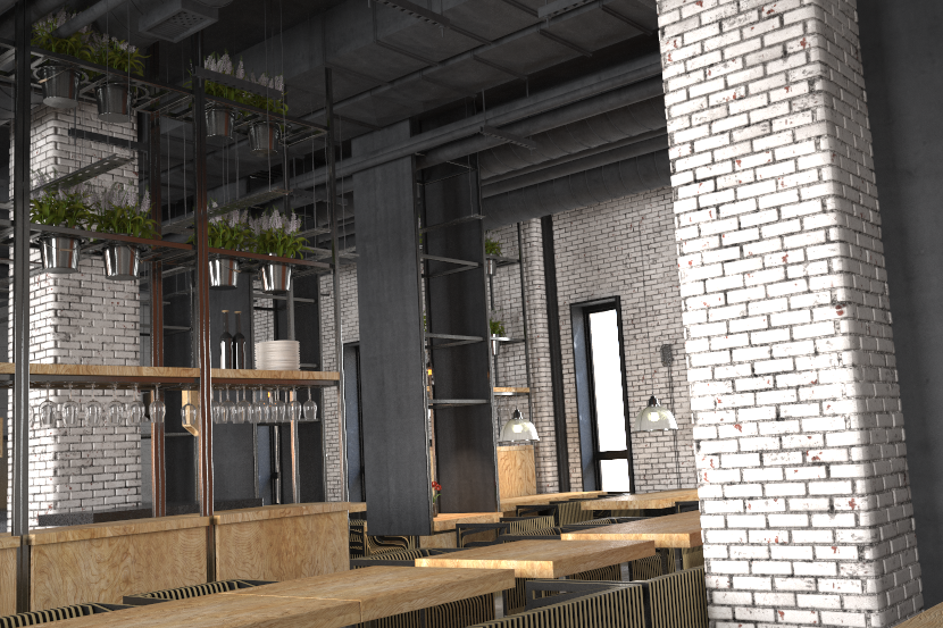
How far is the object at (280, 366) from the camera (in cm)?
773.9
